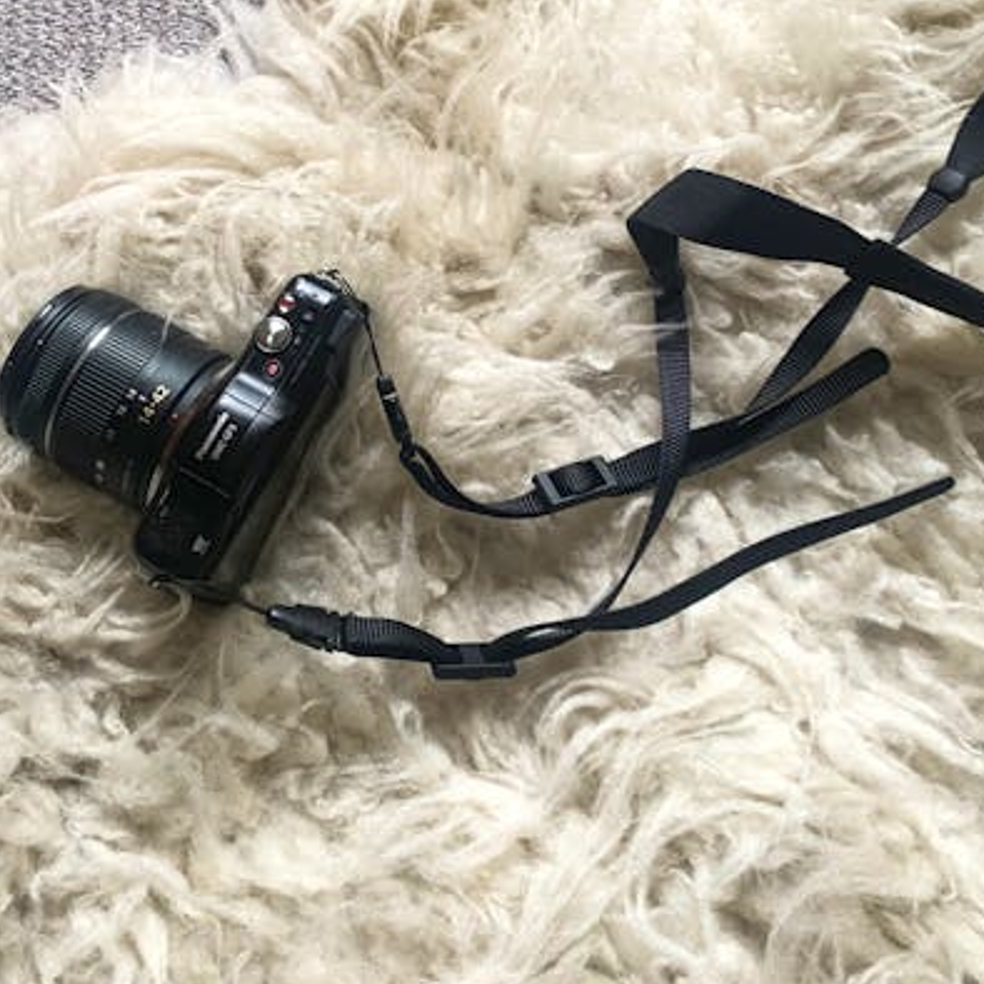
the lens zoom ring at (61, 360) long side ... 53mm
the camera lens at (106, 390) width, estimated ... 60mm
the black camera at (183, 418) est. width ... 107mm
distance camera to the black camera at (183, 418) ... 764mm
